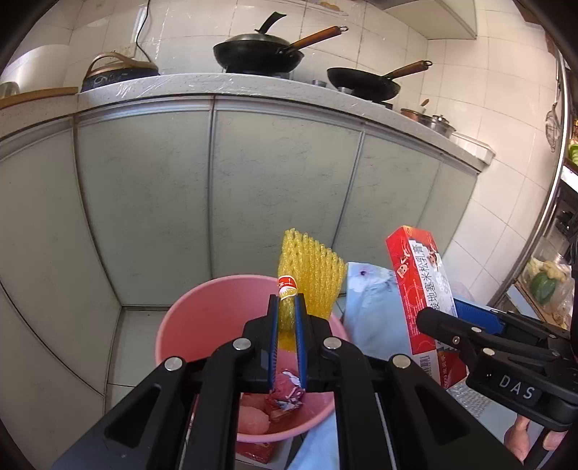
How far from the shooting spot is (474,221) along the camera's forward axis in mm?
828

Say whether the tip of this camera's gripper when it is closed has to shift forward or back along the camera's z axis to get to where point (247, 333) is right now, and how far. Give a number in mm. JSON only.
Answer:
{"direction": "back", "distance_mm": 40}

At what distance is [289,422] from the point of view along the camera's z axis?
288 mm

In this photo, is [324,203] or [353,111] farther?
[324,203]

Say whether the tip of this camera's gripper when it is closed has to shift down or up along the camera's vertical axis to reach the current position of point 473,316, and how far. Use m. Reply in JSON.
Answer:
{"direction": "down", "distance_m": 0.023}

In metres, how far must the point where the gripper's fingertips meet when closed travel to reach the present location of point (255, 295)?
0.20

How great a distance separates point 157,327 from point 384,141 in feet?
3.18

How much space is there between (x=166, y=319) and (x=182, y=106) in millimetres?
440

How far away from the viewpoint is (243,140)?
47.9cm

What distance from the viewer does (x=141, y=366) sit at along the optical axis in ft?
1.73

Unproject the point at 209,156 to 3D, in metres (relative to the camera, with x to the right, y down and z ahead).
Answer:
(-0.186, -0.213, 0.477)

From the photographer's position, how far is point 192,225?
566 mm

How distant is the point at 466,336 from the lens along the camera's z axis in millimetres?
86

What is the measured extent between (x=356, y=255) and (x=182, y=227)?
1.982 feet

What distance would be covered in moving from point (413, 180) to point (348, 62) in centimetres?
75.2

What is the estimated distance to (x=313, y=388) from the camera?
0.07m

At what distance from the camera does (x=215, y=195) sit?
1.770 ft

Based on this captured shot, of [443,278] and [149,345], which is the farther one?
[149,345]

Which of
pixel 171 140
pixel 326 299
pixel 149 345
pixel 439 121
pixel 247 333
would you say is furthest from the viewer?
pixel 439 121

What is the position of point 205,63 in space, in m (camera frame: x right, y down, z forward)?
(-0.382, -0.842, 0.717)

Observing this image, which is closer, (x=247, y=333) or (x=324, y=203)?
(x=247, y=333)

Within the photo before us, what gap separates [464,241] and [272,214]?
39.82 inches

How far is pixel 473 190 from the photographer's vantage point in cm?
81.0

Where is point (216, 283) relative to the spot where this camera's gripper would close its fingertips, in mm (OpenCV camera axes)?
(-98, 17, 163)

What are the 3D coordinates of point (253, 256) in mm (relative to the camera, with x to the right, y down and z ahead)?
(-106, 34, 685)

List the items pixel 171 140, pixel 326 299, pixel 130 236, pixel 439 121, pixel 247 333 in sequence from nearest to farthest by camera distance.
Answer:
1. pixel 247 333
2. pixel 326 299
3. pixel 171 140
4. pixel 130 236
5. pixel 439 121

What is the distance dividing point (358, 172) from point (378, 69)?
87.0 cm
